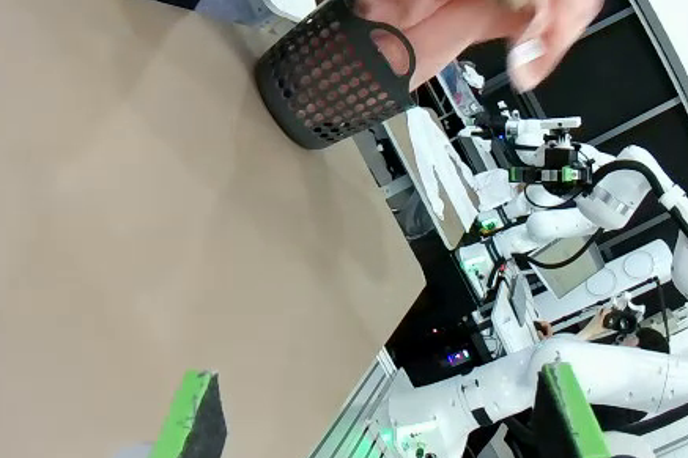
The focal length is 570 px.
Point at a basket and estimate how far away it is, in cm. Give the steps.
Location: (329, 79)
Edges: (295, 27), (378, 124)
Span in the image = sqrt((378 - 295)**2 + (124 - 27)**2) = 128 px
Physical span ~ 20.4 cm
Depth = focal length * physical span / span in the image = 570 * 20.4 / 128 = 90.8 cm
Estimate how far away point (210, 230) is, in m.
0.60
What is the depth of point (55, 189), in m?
0.42
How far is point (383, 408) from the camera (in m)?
1.06
